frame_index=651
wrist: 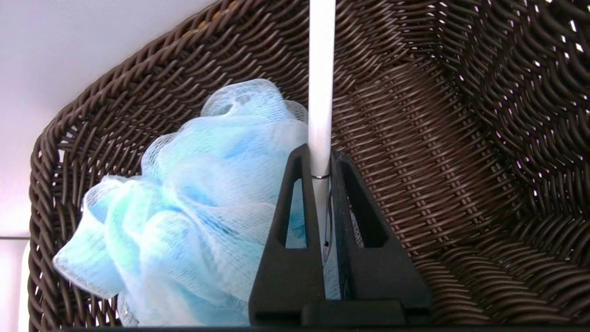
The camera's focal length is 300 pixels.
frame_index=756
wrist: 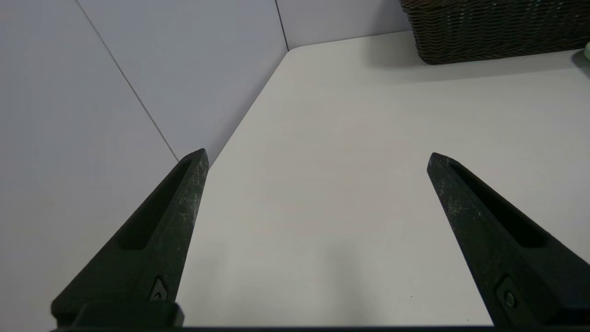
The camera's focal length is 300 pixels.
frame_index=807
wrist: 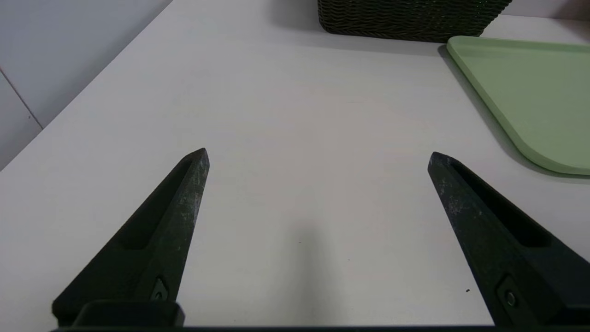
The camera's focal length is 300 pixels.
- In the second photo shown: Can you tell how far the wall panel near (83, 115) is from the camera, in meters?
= 0.232
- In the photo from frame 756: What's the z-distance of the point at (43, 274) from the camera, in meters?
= 0.208
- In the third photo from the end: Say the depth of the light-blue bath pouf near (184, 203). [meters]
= 0.110
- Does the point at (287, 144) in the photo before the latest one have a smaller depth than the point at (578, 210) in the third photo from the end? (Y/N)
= N
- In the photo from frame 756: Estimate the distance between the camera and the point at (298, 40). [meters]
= 0.618
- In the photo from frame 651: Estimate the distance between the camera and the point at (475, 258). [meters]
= 0.156
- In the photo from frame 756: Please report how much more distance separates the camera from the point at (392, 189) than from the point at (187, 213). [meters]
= 0.174
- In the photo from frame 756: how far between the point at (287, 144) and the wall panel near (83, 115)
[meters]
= 0.208
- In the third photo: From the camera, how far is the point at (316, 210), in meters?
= 0.214
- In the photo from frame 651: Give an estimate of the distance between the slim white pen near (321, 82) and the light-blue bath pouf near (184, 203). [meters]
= 0.067
